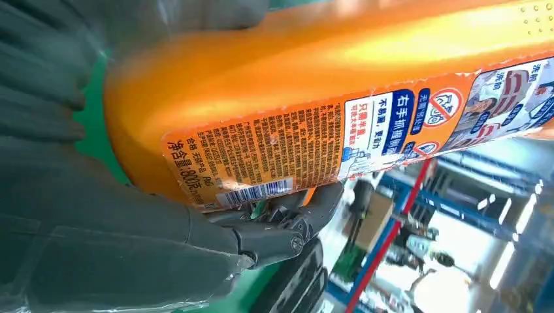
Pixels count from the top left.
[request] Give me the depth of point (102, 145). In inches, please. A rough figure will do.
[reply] 9 inches.
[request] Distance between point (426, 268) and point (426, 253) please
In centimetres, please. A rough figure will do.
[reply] 21 centimetres.
